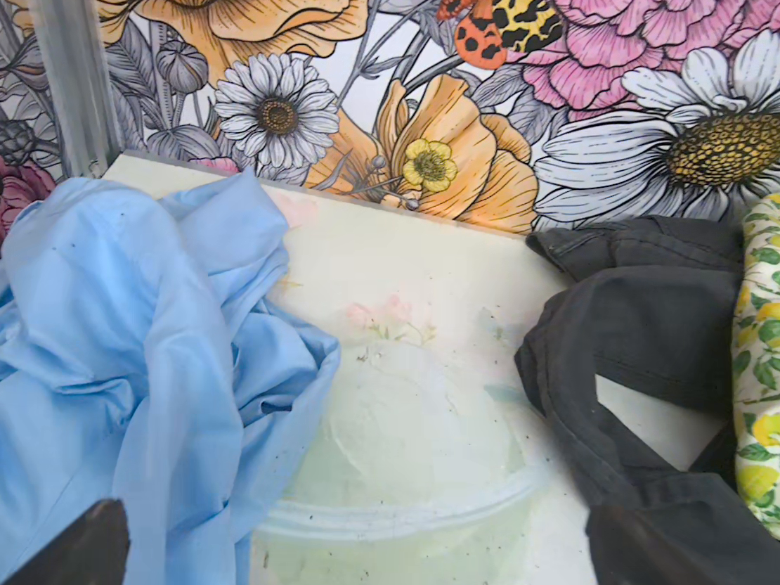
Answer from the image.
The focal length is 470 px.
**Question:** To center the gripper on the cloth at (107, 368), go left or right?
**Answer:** Going by the photo, left.

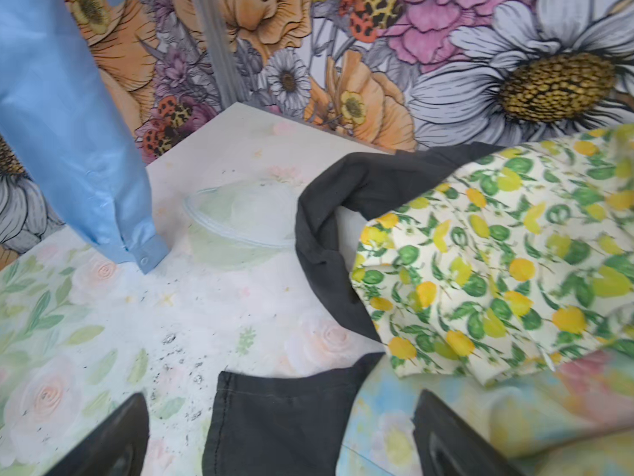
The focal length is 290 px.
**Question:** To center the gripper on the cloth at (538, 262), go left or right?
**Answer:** Going by the photo, right.

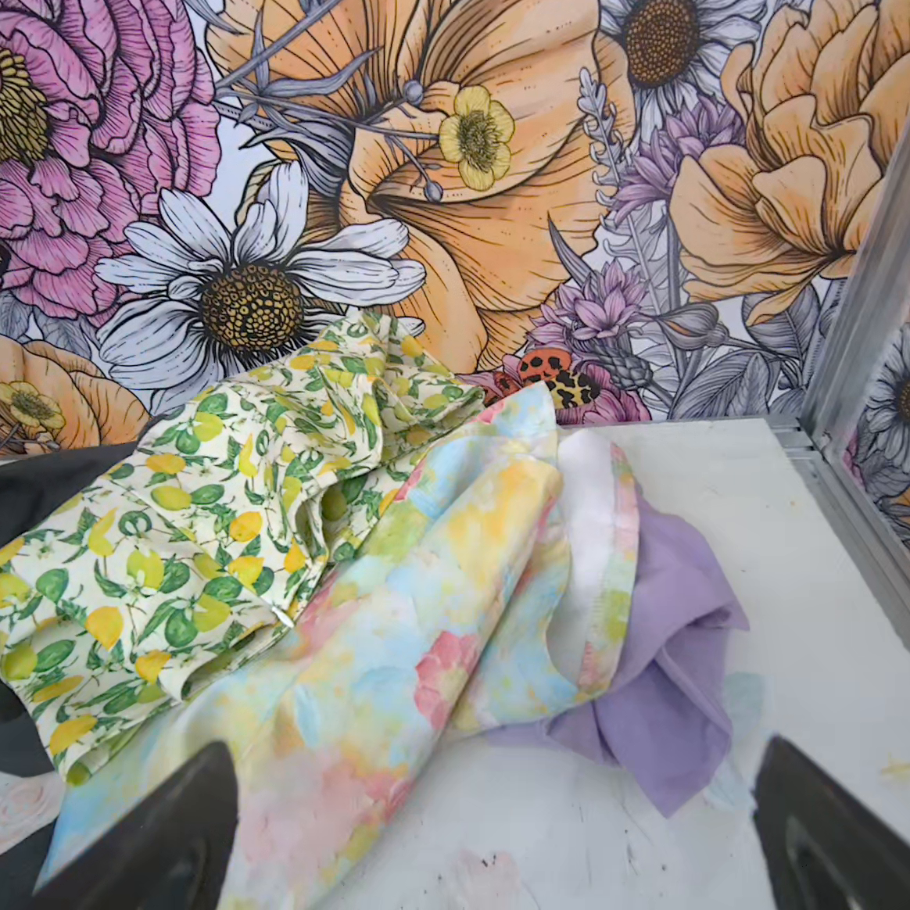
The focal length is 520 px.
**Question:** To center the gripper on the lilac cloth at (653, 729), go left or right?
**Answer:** Going by the photo, right.

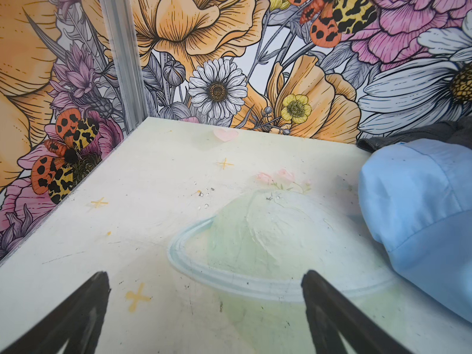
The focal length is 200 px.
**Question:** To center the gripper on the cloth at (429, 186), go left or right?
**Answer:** Going by the photo, right.

